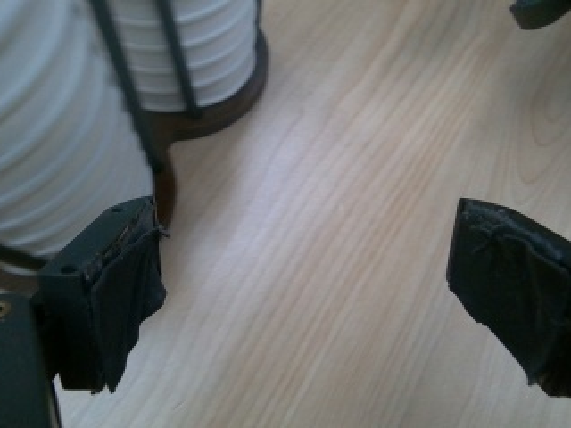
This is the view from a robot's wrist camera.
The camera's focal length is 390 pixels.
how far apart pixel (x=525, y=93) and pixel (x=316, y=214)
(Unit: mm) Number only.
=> 161
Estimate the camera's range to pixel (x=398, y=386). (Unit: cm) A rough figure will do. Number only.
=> 17
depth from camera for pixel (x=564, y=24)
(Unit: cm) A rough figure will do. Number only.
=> 28
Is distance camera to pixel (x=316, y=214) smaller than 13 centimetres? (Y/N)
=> N.
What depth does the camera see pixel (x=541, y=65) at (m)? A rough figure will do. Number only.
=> 0.26
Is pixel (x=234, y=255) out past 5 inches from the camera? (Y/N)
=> Y.
